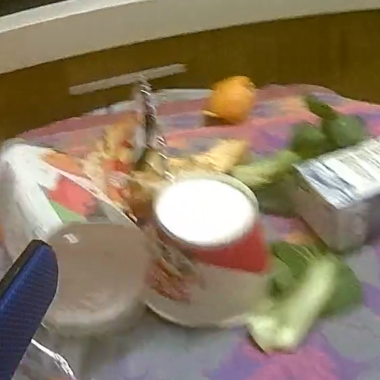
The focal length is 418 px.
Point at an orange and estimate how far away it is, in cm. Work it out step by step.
Position in the image: (232, 99)
Opposite edges: (206, 100), (255, 100)
Apparent size = 255 - 206 = 49 px
Real size ≈ 4.8 cm
Depth = focal length · real size / apparent size = 418 · 4.8 / 49 = 40.9 cm
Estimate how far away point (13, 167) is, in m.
0.229
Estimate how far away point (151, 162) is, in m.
0.238
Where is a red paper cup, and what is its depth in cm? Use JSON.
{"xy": [212, 229], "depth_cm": 19.3}
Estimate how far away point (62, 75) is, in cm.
46.8
